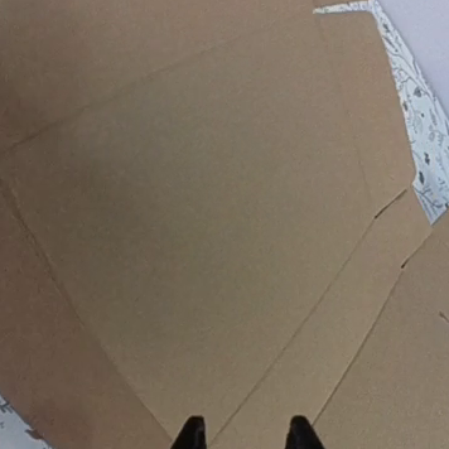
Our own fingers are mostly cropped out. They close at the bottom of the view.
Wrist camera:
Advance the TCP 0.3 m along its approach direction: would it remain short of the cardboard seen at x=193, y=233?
No
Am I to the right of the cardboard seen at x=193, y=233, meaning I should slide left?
Yes
